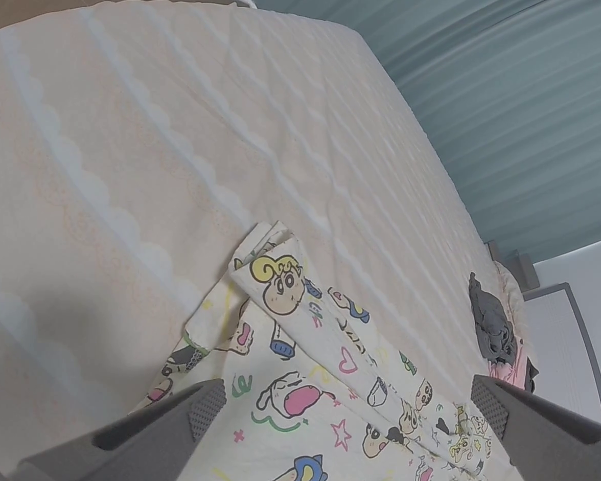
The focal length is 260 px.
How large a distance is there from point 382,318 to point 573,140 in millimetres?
1759

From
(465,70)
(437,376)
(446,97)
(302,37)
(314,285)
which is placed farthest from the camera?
(446,97)

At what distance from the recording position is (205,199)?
194 millimetres

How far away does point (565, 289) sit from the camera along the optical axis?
4.036ft

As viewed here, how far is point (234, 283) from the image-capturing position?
18.2cm

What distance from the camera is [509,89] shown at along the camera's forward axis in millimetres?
1030

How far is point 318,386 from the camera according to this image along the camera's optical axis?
0.577ft

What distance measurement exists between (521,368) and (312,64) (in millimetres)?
923

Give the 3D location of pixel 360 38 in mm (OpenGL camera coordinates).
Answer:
(220, 862, -949)

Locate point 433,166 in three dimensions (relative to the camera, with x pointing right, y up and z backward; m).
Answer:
(0.517, 0.301, -0.944)

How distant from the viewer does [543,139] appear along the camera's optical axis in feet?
3.551

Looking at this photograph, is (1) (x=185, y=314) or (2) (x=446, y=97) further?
(2) (x=446, y=97)

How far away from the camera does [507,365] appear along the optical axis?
1.792 ft

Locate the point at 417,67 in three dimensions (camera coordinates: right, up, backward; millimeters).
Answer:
(588, 939, -1183)

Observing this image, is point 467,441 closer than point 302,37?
Yes

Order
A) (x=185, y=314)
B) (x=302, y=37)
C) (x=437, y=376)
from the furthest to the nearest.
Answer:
(x=302, y=37) → (x=437, y=376) → (x=185, y=314)

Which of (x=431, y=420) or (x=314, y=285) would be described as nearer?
(x=314, y=285)

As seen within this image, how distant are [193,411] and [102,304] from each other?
0.085 m

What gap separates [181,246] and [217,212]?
41 mm

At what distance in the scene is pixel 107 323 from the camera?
12.0 cm

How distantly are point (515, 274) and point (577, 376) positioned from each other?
0.900 metres

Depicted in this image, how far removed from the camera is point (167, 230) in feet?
0.539

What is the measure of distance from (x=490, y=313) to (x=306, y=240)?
62.6 cm
